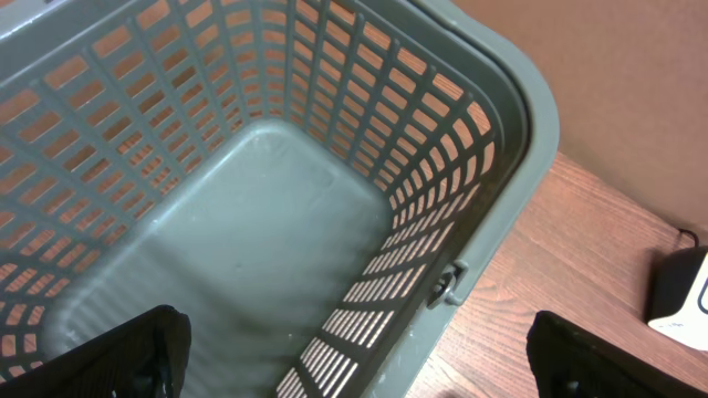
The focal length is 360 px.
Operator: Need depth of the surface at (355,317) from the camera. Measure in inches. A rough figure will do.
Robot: 12 inches
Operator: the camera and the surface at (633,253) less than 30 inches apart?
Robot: Yes
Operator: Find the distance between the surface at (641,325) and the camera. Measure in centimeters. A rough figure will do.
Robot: 49 centimeters
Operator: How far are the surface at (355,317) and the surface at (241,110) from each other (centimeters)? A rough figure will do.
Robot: 28 centimeters
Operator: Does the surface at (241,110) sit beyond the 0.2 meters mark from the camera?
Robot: Yes
